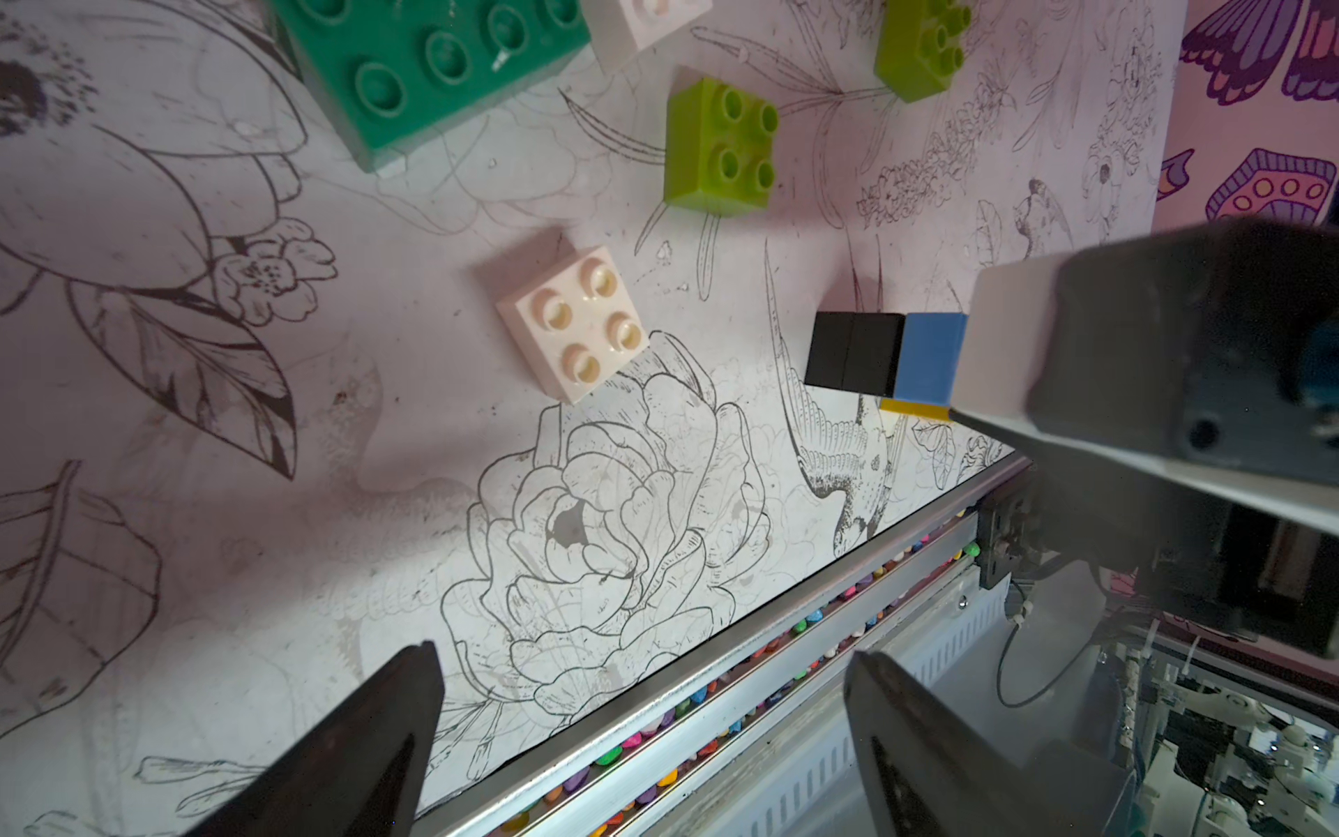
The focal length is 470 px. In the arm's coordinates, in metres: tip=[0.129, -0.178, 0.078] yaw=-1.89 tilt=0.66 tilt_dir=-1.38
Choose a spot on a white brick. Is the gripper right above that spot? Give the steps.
White brick: pixel (579, 323)
Spot straight below the gripper: (525, 545)
Offset right in the picture: about 0.010 m
Offset up in the picture: about 0.066 m
Picture right, in the arm's axes = (cos(yaw), sin(yaw)) = (cos(-1.89), sin(-1.89)) = (-0.314, -0.949)
Picture up, in the arm's axes = (-sin(yaw), cos(yaw)) = (0.949, -0.314)
Move = offset right * picture right + offset up * picture up = 0.010 * (-0.314, -0.949) + 0.066 * (0.949, -0.314) = (0.059, -0.030) m
New position = tip + move = (0.129, -0.178) + (0.059, -0.030) = (0.188, -0.208) m
Distance to move = sqrt(0.059^2 + (-0.030)^2) = 0.066 m
Lined up (within 0.02 m)? 0.066 >= 0.02, so no
